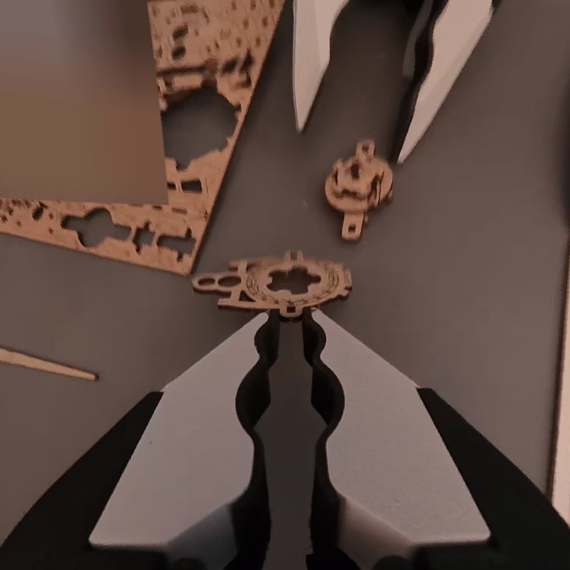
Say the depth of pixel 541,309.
Somewhere near 15 centimetres.
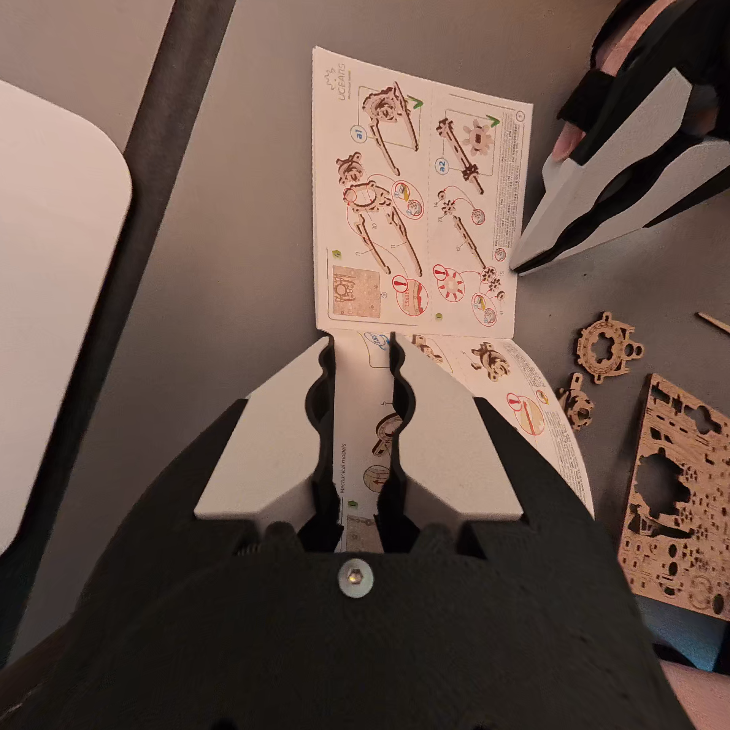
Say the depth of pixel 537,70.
Somewhere near 20 centimetres.
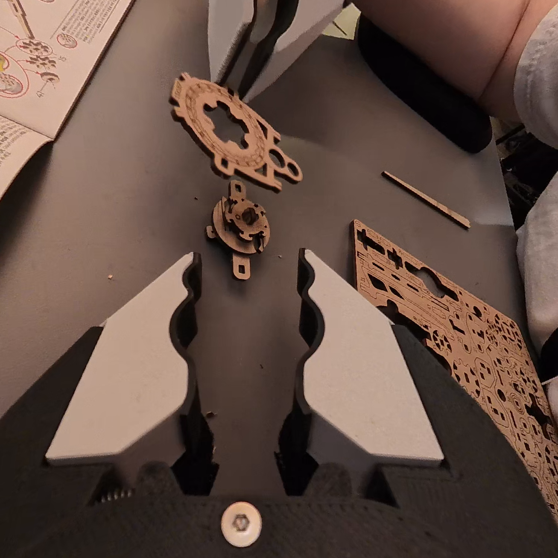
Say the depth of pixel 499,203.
Somewhere near 38 centimetres.
